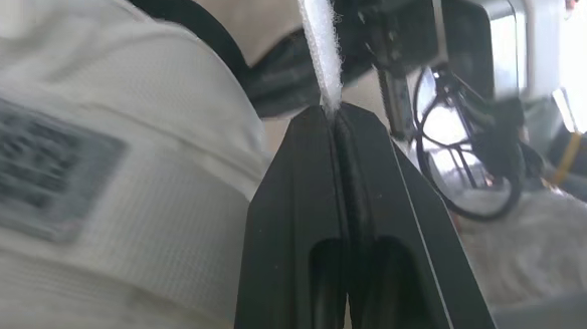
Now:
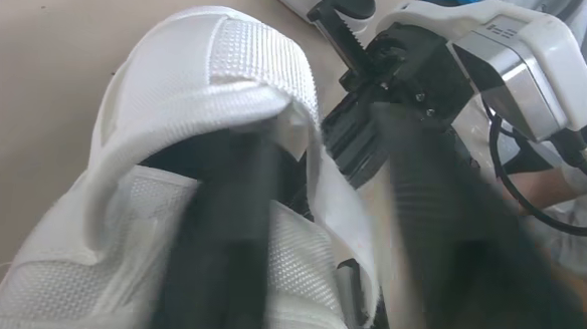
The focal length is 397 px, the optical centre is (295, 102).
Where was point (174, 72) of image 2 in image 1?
out of view
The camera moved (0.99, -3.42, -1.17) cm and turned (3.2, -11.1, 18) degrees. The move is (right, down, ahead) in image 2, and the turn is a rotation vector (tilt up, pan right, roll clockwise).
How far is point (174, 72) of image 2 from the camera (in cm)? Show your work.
In image 1: out of view, so can't triangulate
Depth by eye ~ 8.4 cm
